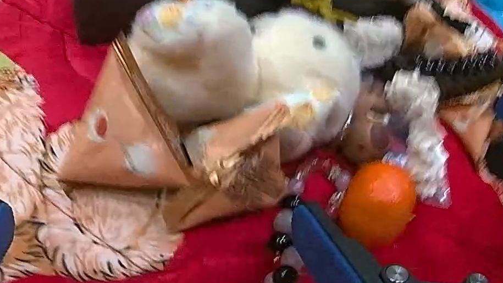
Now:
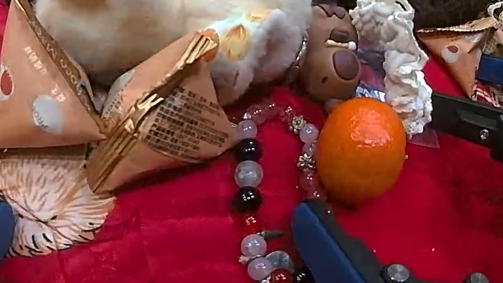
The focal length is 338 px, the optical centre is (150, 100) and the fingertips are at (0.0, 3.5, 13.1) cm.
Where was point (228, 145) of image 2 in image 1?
[280, 198]
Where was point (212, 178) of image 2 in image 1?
[265, 225]
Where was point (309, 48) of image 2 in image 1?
[352, 120]
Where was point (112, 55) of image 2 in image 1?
[193, 110]
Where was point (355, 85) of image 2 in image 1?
[383, 153]
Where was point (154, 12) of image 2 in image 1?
[237, 80]
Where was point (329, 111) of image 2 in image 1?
[357, 170]
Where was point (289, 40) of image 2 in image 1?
[340, 116]
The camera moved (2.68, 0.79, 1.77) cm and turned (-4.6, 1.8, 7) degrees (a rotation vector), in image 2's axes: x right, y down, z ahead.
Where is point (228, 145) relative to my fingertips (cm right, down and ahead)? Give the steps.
In image 1: (280, 198)
Lens distortion: too large to triangulate
Depth ≈ 11.5 cm
Right of the camera = (x − centre x) × depth / focal length = (228 − 150) × 11.5 / 338 = 2.7 cm
Down from the camera = (y − centre y) × depth / focal length = (145 − 100) × 11.5 / 338 = 1.5 cm
From the fingertips = (right, down, depth) − fingertips = (2.7, 1.5, 11.5) − (0.0, 3.5, 13.1) = (2.7, -2.0, -1.6) cm
Between the fingers? no
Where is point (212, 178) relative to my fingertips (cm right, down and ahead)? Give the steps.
In image 1: (265, 225)
Lens distortion: too large to triangulate
Depth ≈ 11.6 cm
Right of the camera = (x − centre x) × depth / focal length = (212 − 150) × 11.6 / 338 = 2.1 cm
Down from the camera = (y − centre y) × depth / focal length = (178 − 100) × 11.6 / 338 = 2.7 cm
From the fingertips = (right, down, depth) − fingertips = (2.1, 2.7, 11.6) − (0.0, 3.5, 13.1) = (2.1, -0.8, -1.5) cm
Between the fingers? maybe
